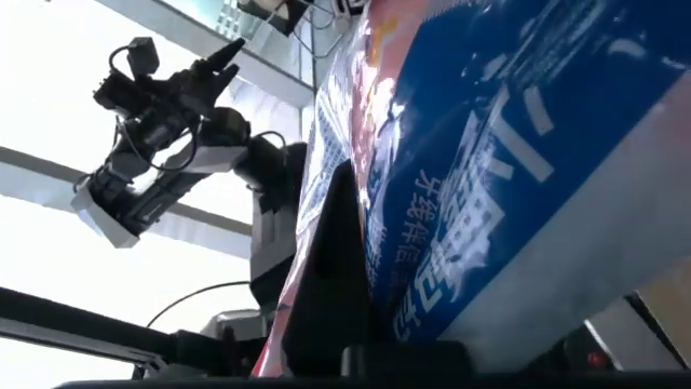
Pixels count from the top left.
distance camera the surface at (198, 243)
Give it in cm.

178 centimetres

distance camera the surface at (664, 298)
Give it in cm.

28 centimetres

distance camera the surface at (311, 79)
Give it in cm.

325 centimetres

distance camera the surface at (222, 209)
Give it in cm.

184 centimetres

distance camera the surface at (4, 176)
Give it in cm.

144 centimetres

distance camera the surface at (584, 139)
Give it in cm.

5 centimetres

